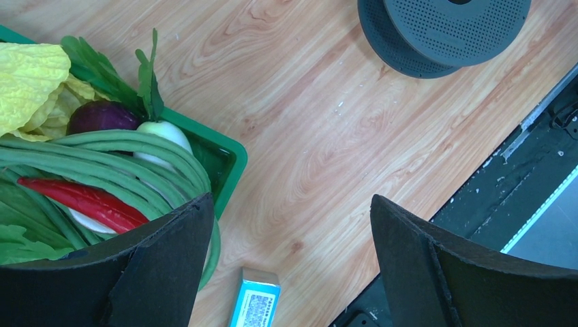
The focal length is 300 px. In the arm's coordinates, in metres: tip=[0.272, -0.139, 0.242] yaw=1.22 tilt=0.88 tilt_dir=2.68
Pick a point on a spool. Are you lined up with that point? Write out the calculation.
Spool: at (432, 37)
Where the gripper would land if it went straight down: (266, 176)
Offset right in the picture ≈ 0.184 m
Offset up in the picture ≈ 0.166 m
Picture right, in the arm's axes = (cos(yaw), sin(yaw)) = (cos(1.22), sin(1.22)) = (0.344, 0.939)
Picture up, in the arm's axes = (-sin(yaw), cos(yaw)) = (-0.939, 0.344)
Move = offset right · picture right + offset up · picture up = 0.184 · (0.344, 0.939) + 0.166 · (-0.939, 0.344) = (-0.093, 0.230) m
Target = tip + move = (0.272, -0.139) + (-0.093, 0.230) = (0.179, 0.091) m
Distance to move = √((-0.093)² + 0.230²) = 0.248 m
Lined up (within 0.02 m)? 0.248 ≥ 0.02, so no
